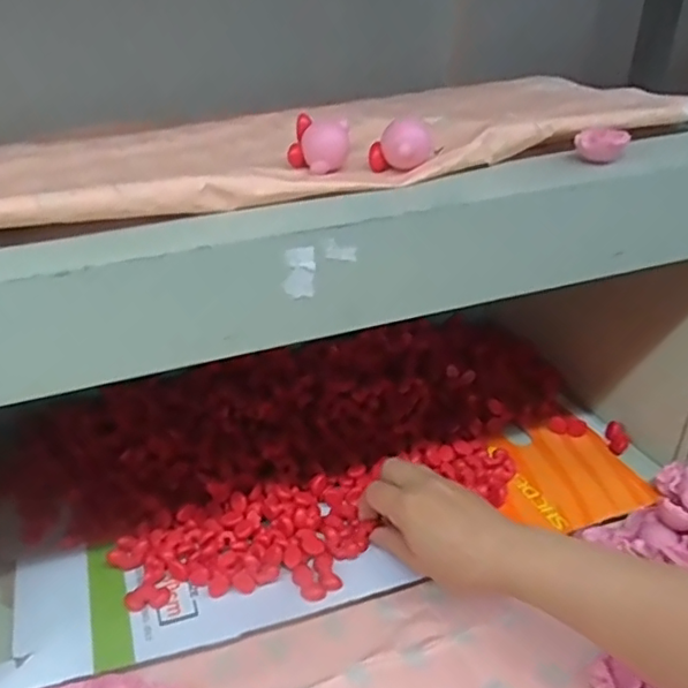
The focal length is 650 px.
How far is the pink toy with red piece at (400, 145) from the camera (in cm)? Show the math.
Endpoints: (369, 150), (434, 150)
Physical size ≈ 3.9 cm
Size in pixels = 434 − 369 = 65 px
Distance = focal length × physical size / size in pixels = 650 × 3.9 / 65 = 39.0 cm
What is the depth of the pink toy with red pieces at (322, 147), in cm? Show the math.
Endpoints: (291, 143), (347, 155)
Physical size ≈ 3.5 cm
Size in pixels = √((347 − 291)² + (155 − 143)²) = 57 px
Distance = focal length × physical size / size in pixels = 650 × 3.5 / 57 = 39.9 cm
